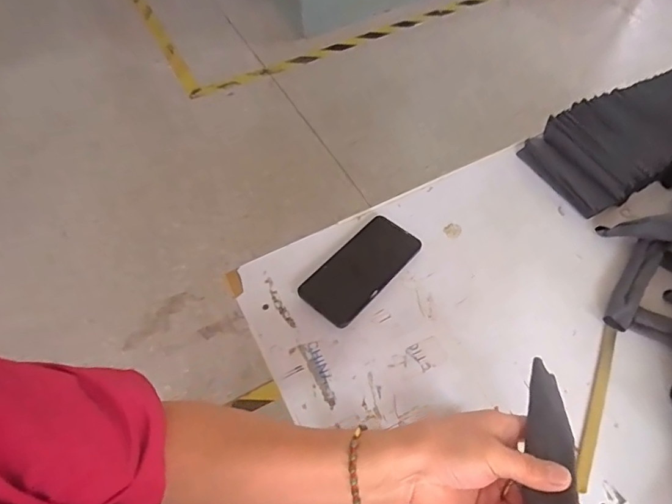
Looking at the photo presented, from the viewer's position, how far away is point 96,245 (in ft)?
5.66

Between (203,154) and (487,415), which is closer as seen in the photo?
(487,415)

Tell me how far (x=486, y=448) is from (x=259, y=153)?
1.73 metres

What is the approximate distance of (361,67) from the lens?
80.94 inches

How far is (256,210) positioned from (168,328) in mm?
534

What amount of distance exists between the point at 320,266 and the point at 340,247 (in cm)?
3.9

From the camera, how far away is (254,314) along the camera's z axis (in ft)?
1.90

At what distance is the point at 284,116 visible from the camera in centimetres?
198.4

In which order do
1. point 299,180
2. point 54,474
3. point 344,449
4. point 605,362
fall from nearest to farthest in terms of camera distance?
1. point 54,474
2. point 344,449
3. point 605,362
4. point 299,180

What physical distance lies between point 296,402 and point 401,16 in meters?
2.32

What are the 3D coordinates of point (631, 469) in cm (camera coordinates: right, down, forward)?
(30.8, 22.6, 45.8)

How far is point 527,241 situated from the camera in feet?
2.03

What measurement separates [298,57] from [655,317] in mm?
2098

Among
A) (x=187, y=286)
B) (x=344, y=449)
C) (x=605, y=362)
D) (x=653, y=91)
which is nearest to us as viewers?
(x=344, y=449)

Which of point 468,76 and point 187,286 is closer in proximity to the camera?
point 187,286

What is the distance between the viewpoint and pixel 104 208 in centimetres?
185.2

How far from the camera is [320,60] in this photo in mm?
2132

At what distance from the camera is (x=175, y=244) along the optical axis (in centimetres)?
167.3

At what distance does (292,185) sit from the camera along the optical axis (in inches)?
70.32

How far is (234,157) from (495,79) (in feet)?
4.37

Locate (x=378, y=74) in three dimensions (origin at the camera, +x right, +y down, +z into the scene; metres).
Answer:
(0.191, -0.781, 2.070)

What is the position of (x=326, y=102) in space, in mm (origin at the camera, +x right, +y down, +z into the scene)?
(-36, -617, 1953)

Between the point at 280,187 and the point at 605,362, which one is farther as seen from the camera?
the point at 280,187
